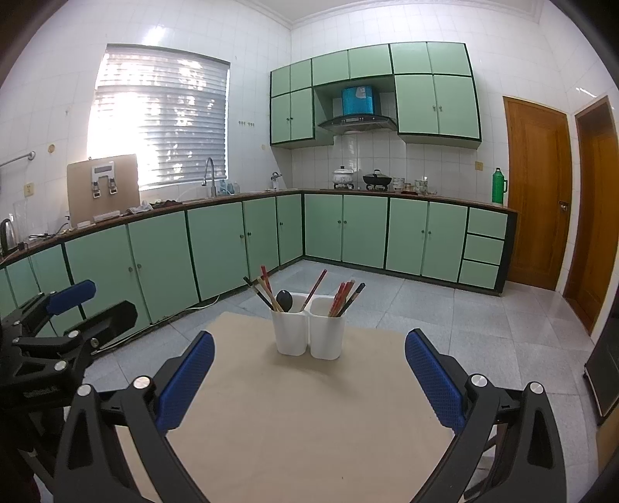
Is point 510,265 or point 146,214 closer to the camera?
point 146,214

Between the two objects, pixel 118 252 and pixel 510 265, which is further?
pixel 510 265

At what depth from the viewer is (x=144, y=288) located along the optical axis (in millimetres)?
1213

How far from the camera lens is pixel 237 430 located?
0.300m

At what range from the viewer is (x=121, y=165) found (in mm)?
1072

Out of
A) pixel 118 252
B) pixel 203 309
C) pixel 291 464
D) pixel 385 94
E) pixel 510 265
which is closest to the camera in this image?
pixel 291 464

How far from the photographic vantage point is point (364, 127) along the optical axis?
2.178 meters

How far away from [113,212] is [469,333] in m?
2.387

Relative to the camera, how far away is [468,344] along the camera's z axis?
44.87 inches

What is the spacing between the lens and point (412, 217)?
191.4 centimetres

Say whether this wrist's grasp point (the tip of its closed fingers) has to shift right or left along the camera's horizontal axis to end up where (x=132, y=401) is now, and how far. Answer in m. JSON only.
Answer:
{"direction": "left", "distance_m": 0.065}

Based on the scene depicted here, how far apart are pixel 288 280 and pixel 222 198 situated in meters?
0.933

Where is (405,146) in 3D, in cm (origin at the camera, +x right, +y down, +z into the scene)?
(102.5, -126.9, 219.8)

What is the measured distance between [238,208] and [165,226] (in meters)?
0.607

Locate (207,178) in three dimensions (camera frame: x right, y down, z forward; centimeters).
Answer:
(-95.5, -79.1, 198.0)

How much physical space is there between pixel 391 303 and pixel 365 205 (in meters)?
0.949

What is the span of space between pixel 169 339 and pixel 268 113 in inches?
103.12

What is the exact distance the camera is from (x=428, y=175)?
2.169 metres

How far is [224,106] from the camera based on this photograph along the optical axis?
1.946 meters

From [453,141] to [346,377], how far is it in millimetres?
2247

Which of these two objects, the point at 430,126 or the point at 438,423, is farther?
the point at 430,126

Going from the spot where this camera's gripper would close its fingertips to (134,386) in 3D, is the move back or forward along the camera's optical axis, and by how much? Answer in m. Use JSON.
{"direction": "back", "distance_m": 0.066}

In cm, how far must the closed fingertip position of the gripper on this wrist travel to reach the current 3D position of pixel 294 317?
31.9

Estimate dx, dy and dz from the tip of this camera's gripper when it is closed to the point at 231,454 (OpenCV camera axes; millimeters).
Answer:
(-118, 247, 124)

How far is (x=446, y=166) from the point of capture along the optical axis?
6.645ft

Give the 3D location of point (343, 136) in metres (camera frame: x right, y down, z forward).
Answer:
(0.400, -1.522, 2.531)

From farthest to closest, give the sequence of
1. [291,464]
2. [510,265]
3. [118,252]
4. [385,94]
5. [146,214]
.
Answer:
1. [385,94]
2. [510,265]
3. [146,214]
4. [118,252]
5. [291,464]
